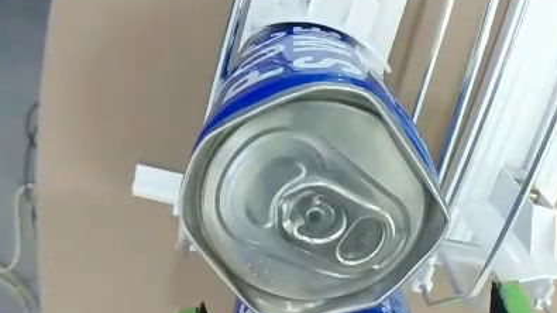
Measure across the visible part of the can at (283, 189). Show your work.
True size: about 4.8 cm
Edges: (196, 246), (403, 112)
Size in pixels = sqrt((403 - 196)^2 + (246 - 112)^2) = 247 px
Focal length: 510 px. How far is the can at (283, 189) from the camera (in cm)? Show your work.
Distance from the camera = focal length * true size / size in pixels = 510 * 4.8 / 247 = 9.9 cm
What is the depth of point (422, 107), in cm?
24.0
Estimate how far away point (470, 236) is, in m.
0.26
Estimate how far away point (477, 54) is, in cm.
22.9
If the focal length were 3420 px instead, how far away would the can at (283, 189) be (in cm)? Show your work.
Distance from the camera = focal length * true size / size in pixels = 3420 * 4.8 / 247 = 66.5 cm
